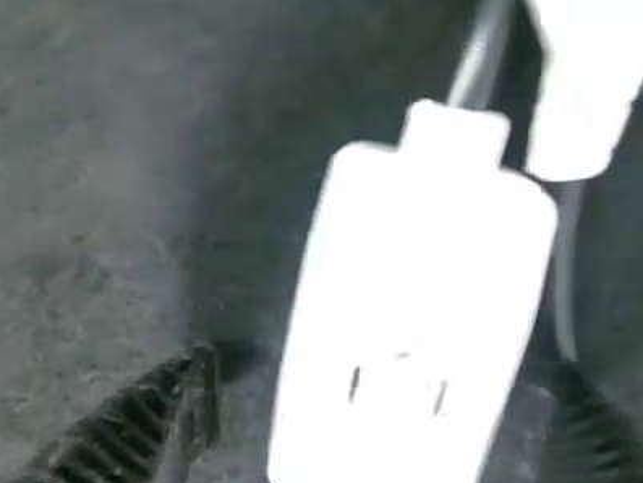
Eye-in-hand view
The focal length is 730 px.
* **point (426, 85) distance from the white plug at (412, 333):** 3.3 centimetres.
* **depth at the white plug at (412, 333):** 9.5 centimetres.
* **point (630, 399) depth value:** 12.0 centimetres.
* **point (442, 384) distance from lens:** 9.7 centimetres.
